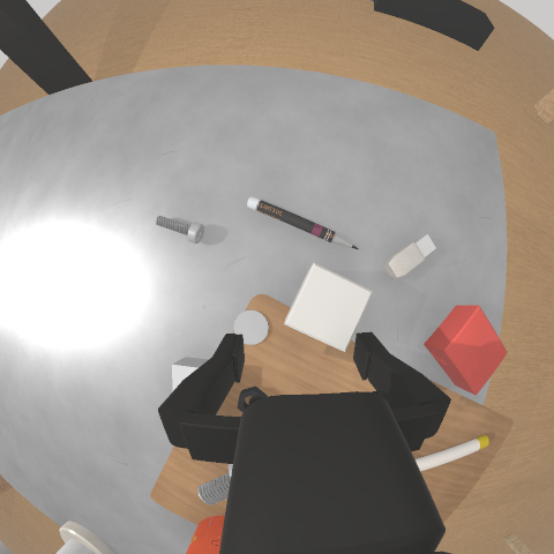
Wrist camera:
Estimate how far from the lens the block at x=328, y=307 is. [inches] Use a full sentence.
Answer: The camera is separated from the block at x=328, y=307 by 5.8 inches.
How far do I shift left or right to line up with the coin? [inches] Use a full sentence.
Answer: With respect to the gripper tips, the lateral displacement of the coin is 1.2 inches to the left.
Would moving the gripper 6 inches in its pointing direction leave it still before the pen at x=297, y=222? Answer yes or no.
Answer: No
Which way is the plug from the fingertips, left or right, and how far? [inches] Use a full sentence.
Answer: The lateral move that lines the hand up with the plug is 3.2 inches to the right.
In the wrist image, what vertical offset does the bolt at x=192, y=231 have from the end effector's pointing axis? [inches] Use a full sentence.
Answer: In end-effector coordinates, the vertical delta from the gripper's pointing axis to the bolt at x=192, y=231 is 2.3 inches up.
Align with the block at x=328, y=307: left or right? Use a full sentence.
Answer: To grasp the block at x=328, y=307, the jaws have to slide right.
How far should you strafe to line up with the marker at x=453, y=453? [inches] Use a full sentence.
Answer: The left/right displacement of the marker at x=453, y=453 relative to the tool tip is 5.5 inches to the right.
